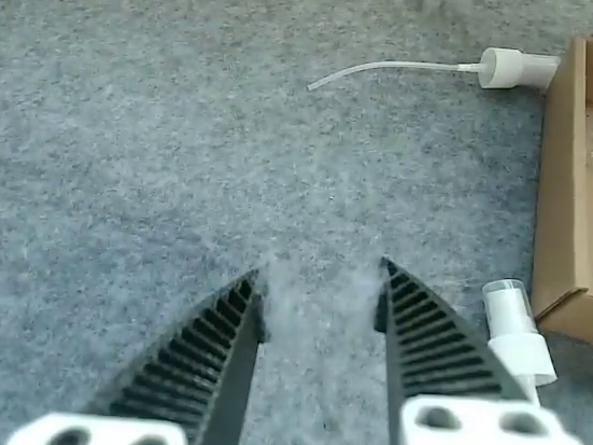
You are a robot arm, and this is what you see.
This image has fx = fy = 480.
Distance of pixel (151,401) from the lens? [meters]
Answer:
The depth is 0.09 meters.
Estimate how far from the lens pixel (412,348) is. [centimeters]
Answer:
Its depth is about 10 centimeters.
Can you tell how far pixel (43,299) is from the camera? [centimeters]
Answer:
I'd estimate 22 centimeters.
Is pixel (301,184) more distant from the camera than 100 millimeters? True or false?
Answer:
true
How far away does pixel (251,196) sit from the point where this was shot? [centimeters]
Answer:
About 25 centimeters from the camera.
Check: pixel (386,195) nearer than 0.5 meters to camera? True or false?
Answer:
true
